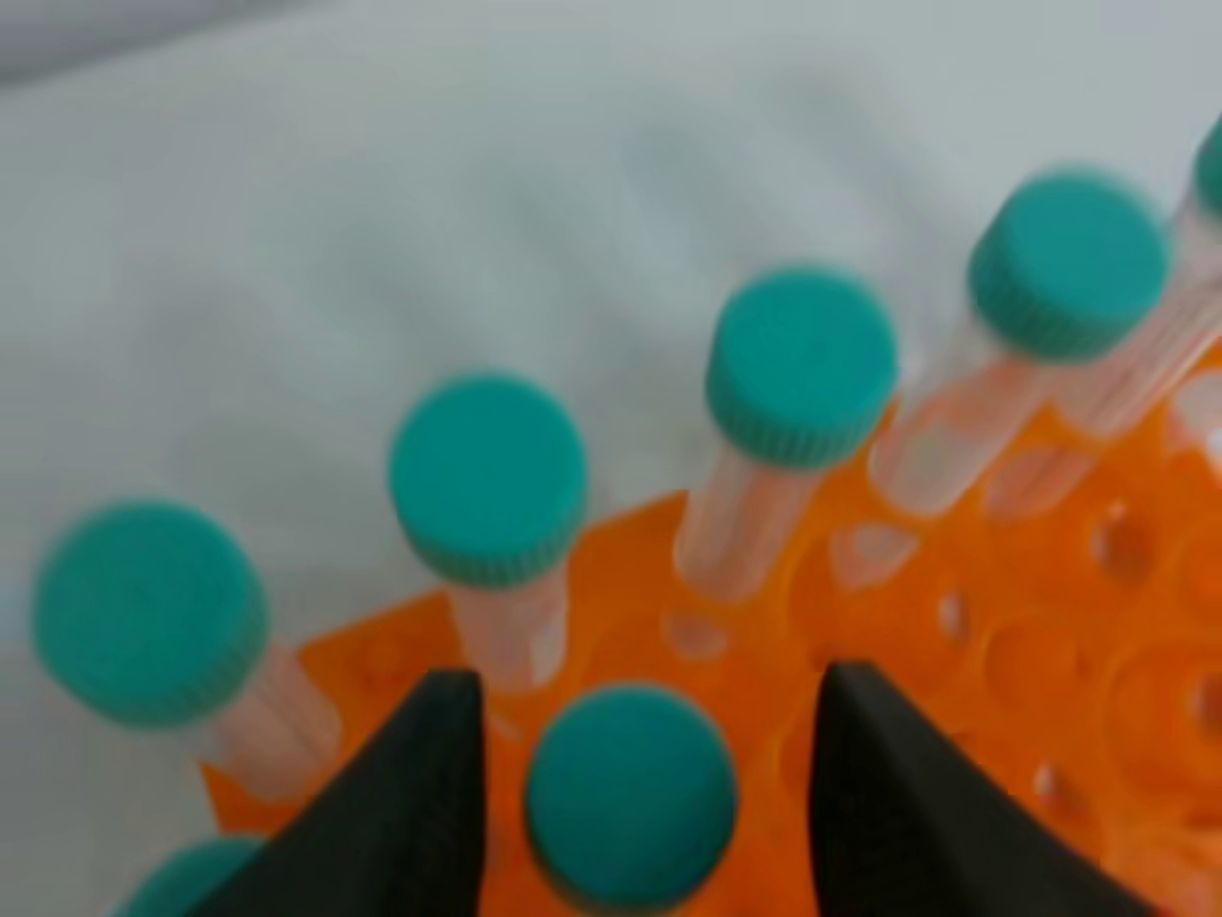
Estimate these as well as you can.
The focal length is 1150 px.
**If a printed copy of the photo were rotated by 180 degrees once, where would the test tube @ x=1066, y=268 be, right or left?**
left

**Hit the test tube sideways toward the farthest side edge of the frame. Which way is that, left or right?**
left

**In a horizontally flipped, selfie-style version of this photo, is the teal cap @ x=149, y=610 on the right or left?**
right

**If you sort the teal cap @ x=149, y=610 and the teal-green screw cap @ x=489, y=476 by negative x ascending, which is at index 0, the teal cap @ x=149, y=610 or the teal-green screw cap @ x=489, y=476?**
the teal-green screw cap

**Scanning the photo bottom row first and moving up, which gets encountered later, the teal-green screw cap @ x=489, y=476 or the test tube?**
the test tube

